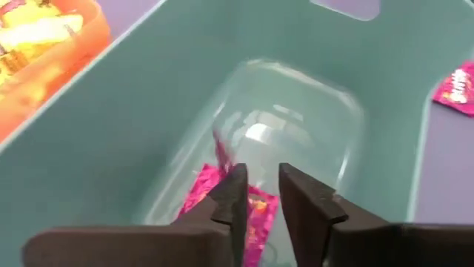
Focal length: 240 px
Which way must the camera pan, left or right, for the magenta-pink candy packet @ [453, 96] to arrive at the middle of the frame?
right
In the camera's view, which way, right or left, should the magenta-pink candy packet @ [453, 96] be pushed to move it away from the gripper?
right
